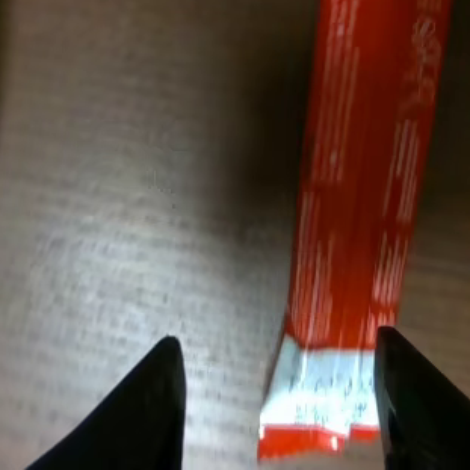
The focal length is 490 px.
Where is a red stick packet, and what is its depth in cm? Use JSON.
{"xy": [371, 153], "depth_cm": 10.7}
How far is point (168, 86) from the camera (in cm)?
11.6
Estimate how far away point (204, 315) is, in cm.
12.8
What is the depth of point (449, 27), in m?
0.113
